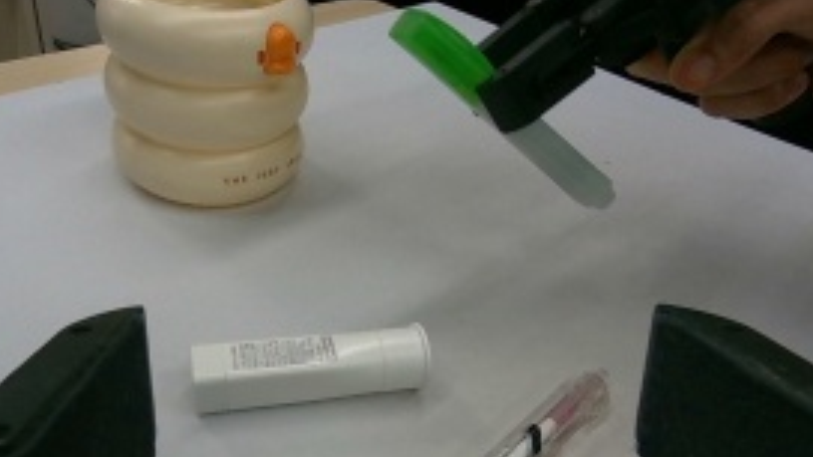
- the small white tube at pixel (291,368) real width: 2.3cm
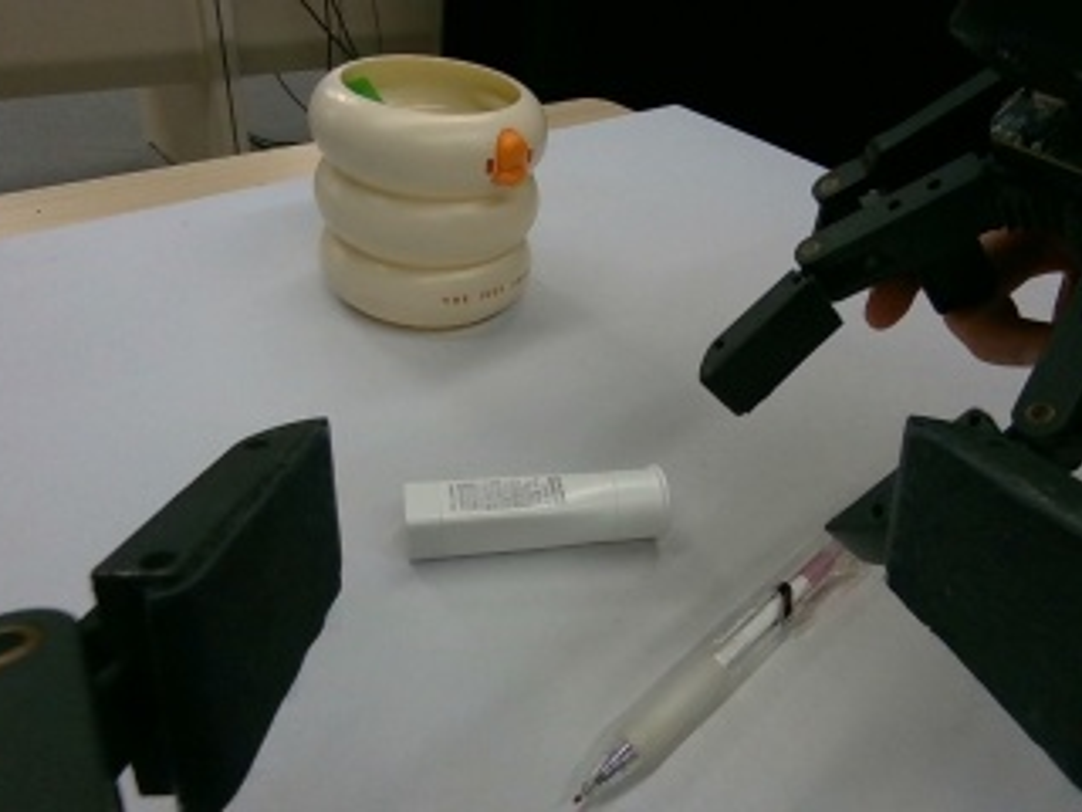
- the white glue stick at pixel (495,515) real width: 2.4cm
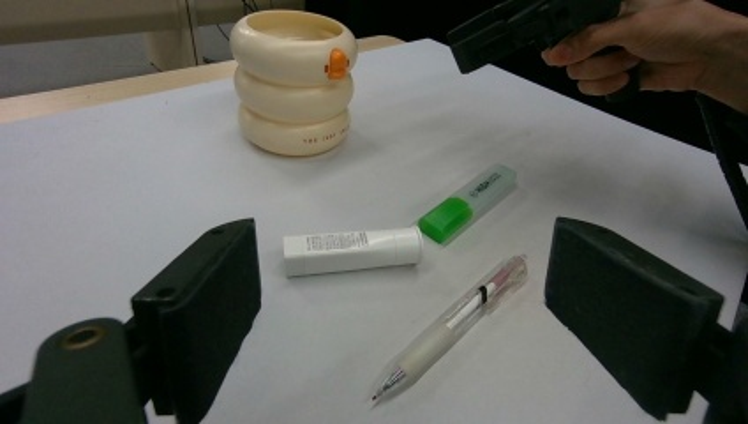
- the pen at pixel (505,278) real width: 1.6cm
